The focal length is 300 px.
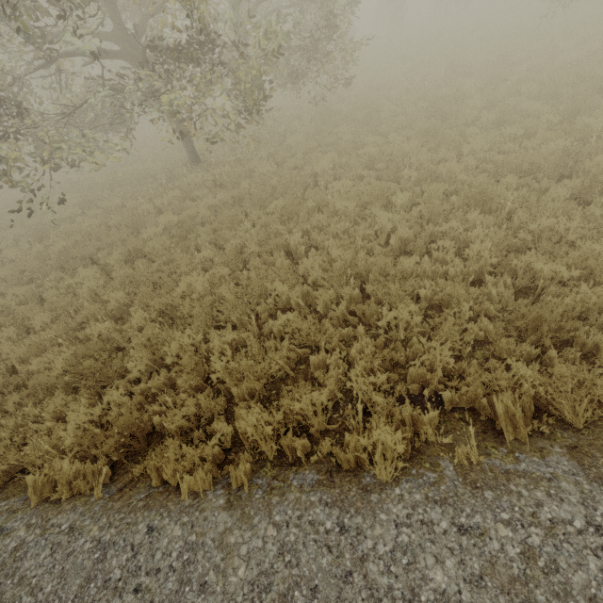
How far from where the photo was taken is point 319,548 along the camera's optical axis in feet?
8.75

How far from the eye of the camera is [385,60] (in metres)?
19.8

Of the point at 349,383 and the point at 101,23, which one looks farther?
the point at 101,23

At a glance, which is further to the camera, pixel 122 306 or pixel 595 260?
pixel 122 306

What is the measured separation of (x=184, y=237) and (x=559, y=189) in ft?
28.6

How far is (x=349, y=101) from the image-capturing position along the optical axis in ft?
48.3

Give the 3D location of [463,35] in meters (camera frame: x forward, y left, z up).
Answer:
(18.41, -9.86, 16.25)

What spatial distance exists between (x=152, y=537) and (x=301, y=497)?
1.56 meters

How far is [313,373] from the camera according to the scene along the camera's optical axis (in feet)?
14.7

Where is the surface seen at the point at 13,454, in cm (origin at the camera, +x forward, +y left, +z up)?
(453, 433, -230)

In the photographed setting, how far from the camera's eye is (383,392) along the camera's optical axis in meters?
4.12

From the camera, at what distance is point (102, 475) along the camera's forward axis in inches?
147

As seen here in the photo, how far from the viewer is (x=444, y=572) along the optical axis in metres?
2.38

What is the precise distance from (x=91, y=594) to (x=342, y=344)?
153 inches

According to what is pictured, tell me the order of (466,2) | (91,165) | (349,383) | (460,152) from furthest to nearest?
1. (466,2)
2. (91,165)
3. (460,152)
4. (349,383)

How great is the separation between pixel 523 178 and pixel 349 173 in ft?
13.6

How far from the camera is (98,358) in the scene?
5.35 metres

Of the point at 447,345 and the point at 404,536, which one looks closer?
the point at 404,536

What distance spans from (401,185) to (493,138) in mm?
2796

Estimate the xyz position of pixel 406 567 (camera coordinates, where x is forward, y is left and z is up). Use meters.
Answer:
(2.45, -0.85, -2.16)

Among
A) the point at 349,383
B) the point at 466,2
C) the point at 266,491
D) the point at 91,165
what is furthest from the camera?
the point at 466,2

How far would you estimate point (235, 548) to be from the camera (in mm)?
2812

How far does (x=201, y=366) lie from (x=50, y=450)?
7.78 ft
